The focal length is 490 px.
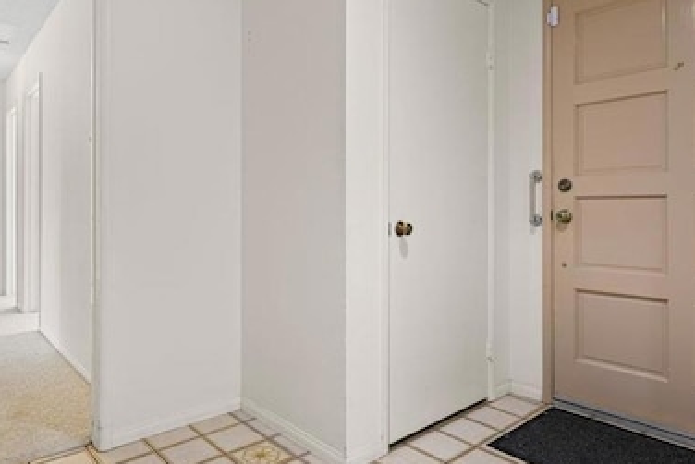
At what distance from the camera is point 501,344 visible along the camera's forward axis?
115 inches

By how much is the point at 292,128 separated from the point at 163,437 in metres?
1.57

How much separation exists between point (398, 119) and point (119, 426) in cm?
189

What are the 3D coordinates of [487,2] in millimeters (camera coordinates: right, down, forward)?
(761, -1268, 2718)

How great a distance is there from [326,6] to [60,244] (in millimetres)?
2672

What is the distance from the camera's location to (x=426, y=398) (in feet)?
8.00

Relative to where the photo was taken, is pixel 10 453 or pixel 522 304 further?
pixel 522 304

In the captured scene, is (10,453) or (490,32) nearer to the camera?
(10,453)

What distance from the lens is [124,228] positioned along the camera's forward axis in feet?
7.32

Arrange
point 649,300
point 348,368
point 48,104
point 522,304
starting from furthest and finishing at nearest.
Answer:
point 48,104 > point 522,304 > point 649,300 > point 348,368

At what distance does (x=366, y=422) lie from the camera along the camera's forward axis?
213 centimetres

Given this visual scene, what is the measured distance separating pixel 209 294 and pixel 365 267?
0.90m

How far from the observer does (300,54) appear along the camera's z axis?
2.22 m

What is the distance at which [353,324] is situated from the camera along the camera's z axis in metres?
2.09

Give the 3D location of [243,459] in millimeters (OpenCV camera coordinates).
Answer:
(-450, 963, 2107)

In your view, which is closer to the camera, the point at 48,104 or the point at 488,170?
the point at 488,170

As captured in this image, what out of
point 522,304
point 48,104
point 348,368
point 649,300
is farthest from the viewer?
point 48,104

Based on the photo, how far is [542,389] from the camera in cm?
281

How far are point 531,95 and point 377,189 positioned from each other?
1.26m

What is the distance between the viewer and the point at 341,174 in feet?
6.70

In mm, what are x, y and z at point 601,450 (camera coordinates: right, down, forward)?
(1110, 955, 2268)

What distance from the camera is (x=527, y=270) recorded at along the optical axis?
9.43ft

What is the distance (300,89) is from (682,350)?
2107 millimetres
